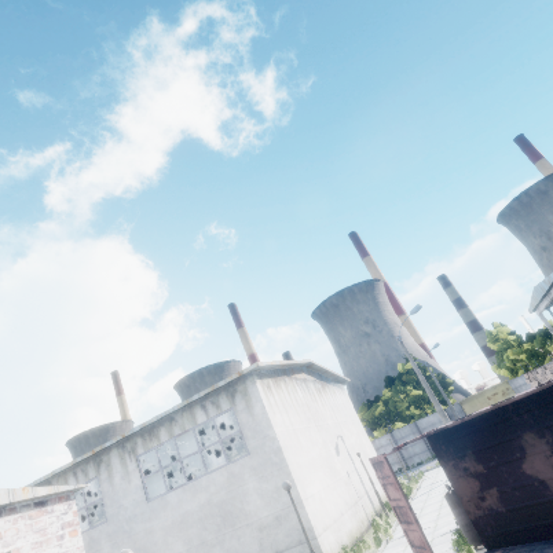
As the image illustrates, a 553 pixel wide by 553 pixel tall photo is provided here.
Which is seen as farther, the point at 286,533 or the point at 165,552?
the point at 165,552

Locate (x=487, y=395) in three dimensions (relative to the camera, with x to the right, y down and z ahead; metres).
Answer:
(23.99, 13.64, 52.82)

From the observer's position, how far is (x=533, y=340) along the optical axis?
2171 inches

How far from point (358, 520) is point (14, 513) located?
57.5 ft

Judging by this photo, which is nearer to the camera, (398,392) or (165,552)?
(165,552)

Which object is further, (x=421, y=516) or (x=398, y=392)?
(x=398, y=392)

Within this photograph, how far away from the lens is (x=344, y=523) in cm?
1990

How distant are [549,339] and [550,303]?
15.8 meters

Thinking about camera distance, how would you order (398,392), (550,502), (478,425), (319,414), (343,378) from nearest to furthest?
(550,502) < (478,425) < (319,414) < (343,378) < (398,392)

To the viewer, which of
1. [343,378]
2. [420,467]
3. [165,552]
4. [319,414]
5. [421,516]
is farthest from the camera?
[420,467]

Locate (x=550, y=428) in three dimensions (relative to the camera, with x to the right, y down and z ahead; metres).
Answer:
(6.21, 3.47, 10.62)

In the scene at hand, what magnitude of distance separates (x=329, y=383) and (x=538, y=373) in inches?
550

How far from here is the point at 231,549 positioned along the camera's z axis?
58.3 ft

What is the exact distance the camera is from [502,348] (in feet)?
213

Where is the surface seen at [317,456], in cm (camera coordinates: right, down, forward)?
(182, 849, 2120)

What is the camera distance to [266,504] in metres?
17.7

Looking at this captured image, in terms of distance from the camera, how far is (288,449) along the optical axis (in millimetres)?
18596

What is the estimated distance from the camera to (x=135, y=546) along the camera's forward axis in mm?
19323

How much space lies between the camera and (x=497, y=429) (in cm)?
1149

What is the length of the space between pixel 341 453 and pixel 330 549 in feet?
25.5

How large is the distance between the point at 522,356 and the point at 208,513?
48.5 metres

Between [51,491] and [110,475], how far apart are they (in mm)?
13140

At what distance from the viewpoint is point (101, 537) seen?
20.1m
